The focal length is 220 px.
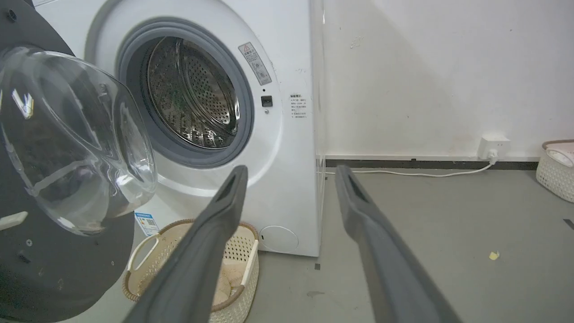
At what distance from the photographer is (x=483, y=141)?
88.2cm

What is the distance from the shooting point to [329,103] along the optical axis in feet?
3.119

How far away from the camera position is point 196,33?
41.6cm

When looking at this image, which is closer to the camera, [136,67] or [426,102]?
[136,67]

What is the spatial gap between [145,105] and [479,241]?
1.039 metres

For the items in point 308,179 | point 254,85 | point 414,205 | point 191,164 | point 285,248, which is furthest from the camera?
point 414,205

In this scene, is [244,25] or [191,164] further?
[191,164]

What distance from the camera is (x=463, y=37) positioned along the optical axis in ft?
2.414

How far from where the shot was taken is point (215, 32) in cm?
41.0

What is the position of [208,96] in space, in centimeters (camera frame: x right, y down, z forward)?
(-27.9, -22.8, 80.0)

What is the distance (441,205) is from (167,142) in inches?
37.09

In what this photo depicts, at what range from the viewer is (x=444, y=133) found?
0.910 meters

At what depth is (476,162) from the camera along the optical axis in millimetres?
928

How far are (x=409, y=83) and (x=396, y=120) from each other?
0.152m

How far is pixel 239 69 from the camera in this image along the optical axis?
437 mm

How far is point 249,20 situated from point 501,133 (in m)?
1.066

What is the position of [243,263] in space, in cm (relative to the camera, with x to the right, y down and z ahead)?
(-12.1, 30.0, 63.3)

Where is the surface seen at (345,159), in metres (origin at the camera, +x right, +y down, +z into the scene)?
(0.284, 0.002, 1.055)

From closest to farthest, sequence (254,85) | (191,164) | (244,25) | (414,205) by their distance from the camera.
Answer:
1. (244,25)
2. (254,85)
3. (191,164)
4. (414,205)

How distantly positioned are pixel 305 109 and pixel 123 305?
2.333 feet

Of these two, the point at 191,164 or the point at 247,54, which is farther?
the point at 191,164

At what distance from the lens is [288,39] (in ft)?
1.221

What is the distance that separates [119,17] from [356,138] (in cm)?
89.2
